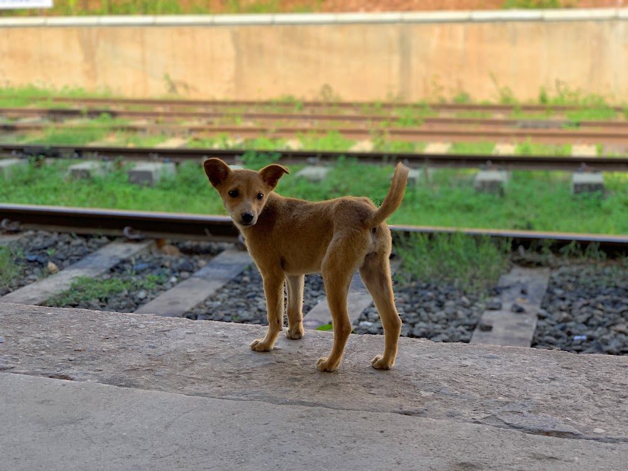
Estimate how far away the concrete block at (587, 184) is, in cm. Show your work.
Edges: (571, 182), (603, 182)
Real size ≈ 34.9 cm
Size in the image = 603 - 571 = 32 px
Focal length ≈ 740 px
Depth = focal length × real size / size in the image = 740 × 34.9 / 32 = 807.1 cm
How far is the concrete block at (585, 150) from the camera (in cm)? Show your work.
Edges: (571, 150), (597, 150)
Real size ≈ 35.9 cm
Size in the image = 597 - 571 = 26 px
Depth = focal length × real size / size in the image = 740 × 35.9 / 26 = 1021.8 cm
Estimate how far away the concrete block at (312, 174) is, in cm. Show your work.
Edges: (295, 173), (327, 174)
Real size ≈ 37.1 cm
Size in the image = √((327 - 295)² + (174 - 173)²) = 32 px
Depth = focal length × real size / size in the image = 740 × 37.1 / 32 = 857.9 cm
